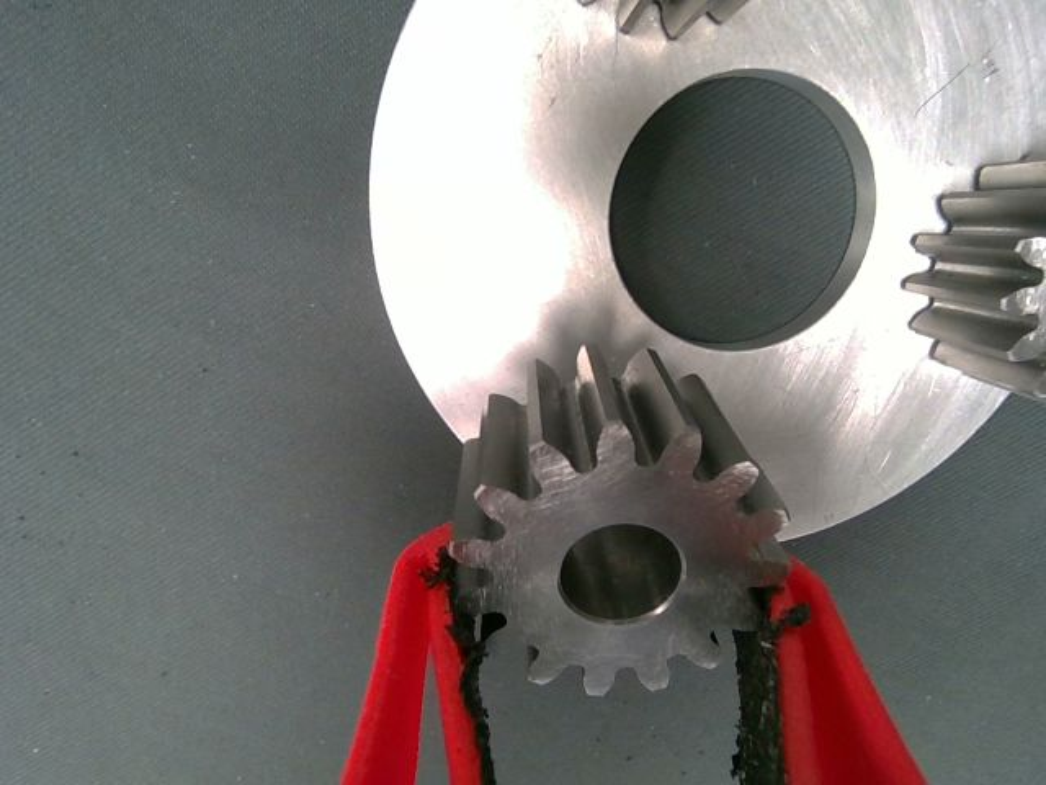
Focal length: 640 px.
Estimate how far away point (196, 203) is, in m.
0.115
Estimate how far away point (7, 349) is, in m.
0.121
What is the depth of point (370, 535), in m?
0.135
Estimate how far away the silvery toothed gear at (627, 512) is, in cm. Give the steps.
True size ≈ 3.9 cm
Endpoints: (475, 613), (737, 440)
Apparent size = √((737 − 475)² + (613 − 440)²) = 314 px
Depth = focal length × true size ÷ apparent size = 640 × 3.9 ÷ 314 = 7.9 cm
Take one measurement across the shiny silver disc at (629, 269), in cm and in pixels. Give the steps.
True size ≈ 10.0 cm
Endpoints: (378, 269), (920, 269)
Apparent size = 920 − 378 = 542 px
